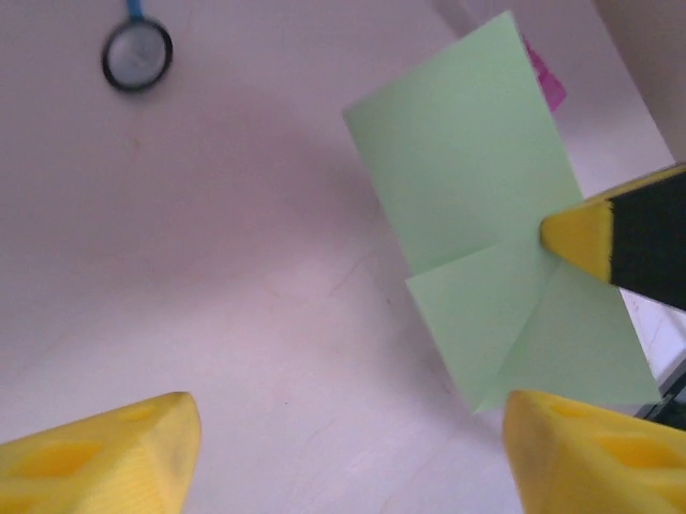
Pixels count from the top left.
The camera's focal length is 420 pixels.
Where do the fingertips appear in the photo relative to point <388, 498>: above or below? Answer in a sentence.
In the photo, the fingertips are above point <388, 498>.
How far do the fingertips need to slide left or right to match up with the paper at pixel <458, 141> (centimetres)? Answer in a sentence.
For the fingers to line up with the paper at pixel <458, 141>, the hand should shift 5.4 centimetres right.
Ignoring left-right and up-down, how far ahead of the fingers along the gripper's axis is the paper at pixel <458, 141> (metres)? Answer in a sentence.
Projected onto the approach axis, the distance from the fingertips to the paper at pixel <458, 141> comes to 0.142 metres.
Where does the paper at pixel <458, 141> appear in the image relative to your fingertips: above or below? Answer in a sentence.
In the image, the paper at pixel <458, 141> is above the fingertips.
